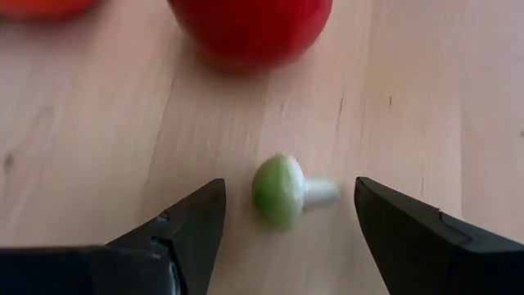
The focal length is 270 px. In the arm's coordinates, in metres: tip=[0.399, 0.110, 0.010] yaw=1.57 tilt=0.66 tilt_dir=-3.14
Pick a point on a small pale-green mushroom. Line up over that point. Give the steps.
Small pale-green mushroom: pixel (282, 192)
Spot straight below the gripper: (287, 193)
Error right in the picture: about -0.002 m
Error up in the picture: about 0.000 m
Picture right, in the arm's axes = (cos(yaw), sin(yaw)) = (cos(1.57), sin(1.57)) = (0.001, 1.000)
Picture up, in the arm's axes = (-sin(yaw), cos(yaw)) = (-1.000, 0.001)
Move = error right * picture right + error up * picture up = -0.002 * (0.001, 1.000) + 0.000 * (-1.000, 0.001) = (0.000, -0.002) m
Target = tip + move = (0.399, 0.110) + (0.000, -0.002) = (0.399, 0.108) m
Distance to move = sqrt(0.000^2 + (-0.002)^2) = 0.002 m
Lined up before moving (within 0.02 m)? 0.002 < 0.02, so yes
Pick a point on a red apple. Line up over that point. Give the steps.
Red apple: pixel (250, 29)
Spot straight below the gripper: (287, 193)
Error right in the picture: about -0.015 m
Error up in the picture: about 0.055 m
Picture right, in the arm's axes = (cos(yaw), sin(yaw)) = (cos(1.57), sin(1.57)) = (0.001, 1.000)
Picture up, in the arm's axes = (-sin(yaw), cos(yaw)) = (-1.000, 0.001)
Move = error right * picture right + error up * picture up = -0.015 * (0.001, 1.000) + 0.055 * (-1.000, 0.001) = (-0.055, -0.015) m
Target = tip + move = (0.399, 0.110) + (-0.055, -0.015) = (0.344, 0.095) m
Distance to move = sqrt((-0.055)^2 + (-0.015)^2) = 0.057 m
Lined up before moving (within 0.02 m)? 0.057 >= 0.02, so no
